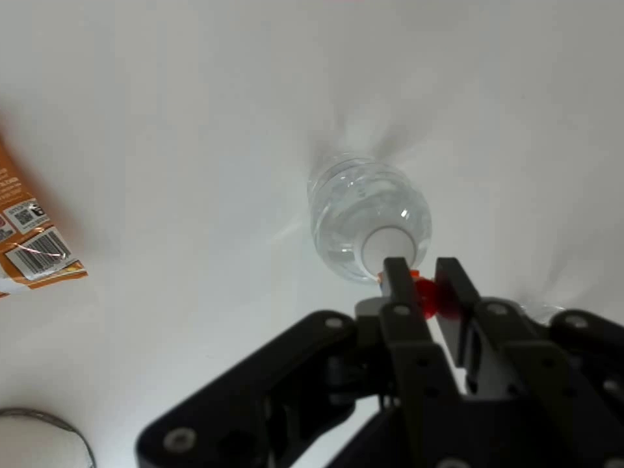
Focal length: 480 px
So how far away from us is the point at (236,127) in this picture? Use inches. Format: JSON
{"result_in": 14.9}

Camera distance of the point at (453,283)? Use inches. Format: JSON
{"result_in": 5.7}

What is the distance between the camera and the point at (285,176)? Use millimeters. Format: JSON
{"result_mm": 389}

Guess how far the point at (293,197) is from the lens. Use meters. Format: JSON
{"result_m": 0.393}

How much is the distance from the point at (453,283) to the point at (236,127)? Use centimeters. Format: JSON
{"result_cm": 27.5}

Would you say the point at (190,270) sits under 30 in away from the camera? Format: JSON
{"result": true}

